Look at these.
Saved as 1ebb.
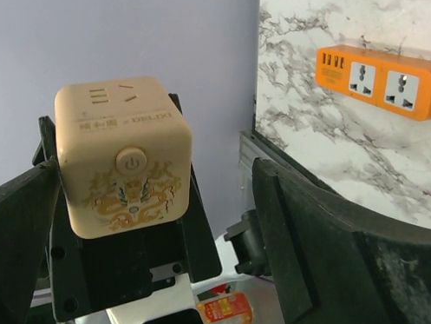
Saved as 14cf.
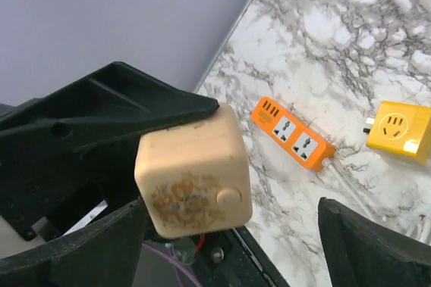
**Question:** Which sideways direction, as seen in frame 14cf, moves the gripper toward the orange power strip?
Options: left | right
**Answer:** right

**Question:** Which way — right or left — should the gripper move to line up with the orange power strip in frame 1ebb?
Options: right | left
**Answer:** right

